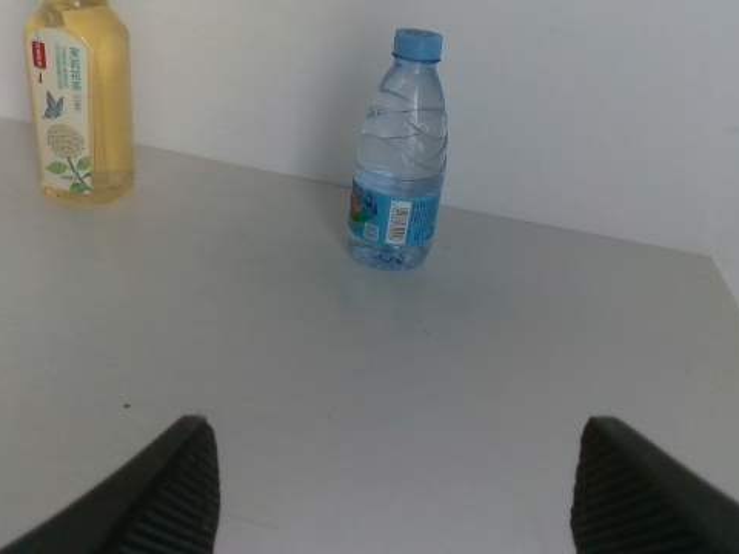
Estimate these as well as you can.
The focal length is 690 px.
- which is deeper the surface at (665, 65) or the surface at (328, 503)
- the surface at (665, 65)
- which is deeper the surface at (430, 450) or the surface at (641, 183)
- the surface at (641, 183)
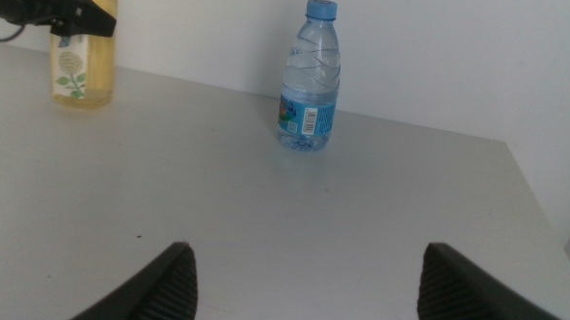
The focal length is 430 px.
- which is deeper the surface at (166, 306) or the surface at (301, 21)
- the surface at (301, 21)
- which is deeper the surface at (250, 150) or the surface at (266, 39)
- the surface at (266, 39)
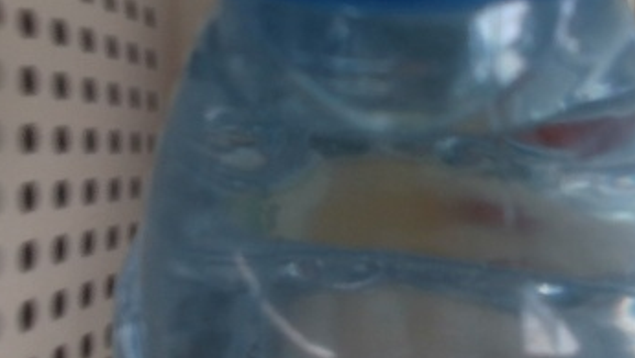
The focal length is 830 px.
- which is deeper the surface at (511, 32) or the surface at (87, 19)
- the surface at (87, 19)
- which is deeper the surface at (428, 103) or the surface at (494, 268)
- the surface at (428, 103)
